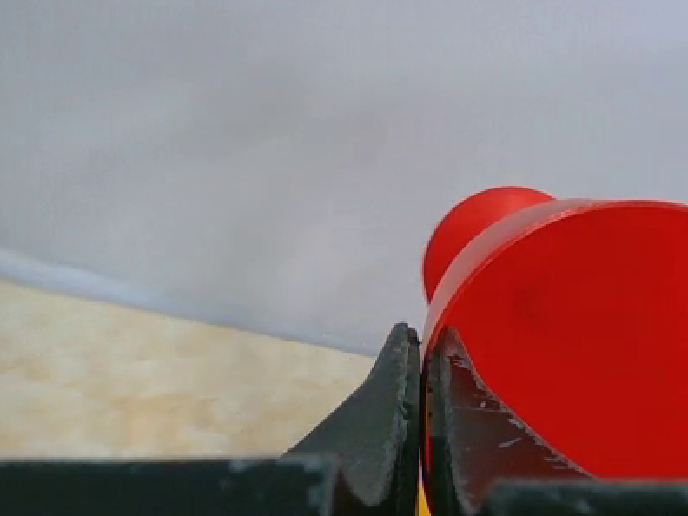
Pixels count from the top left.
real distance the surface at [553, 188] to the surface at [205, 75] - 27.2 centimeters
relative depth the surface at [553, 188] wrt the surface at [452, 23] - 13.5 centimeters
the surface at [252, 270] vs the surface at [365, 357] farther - The surface at [365, 357]
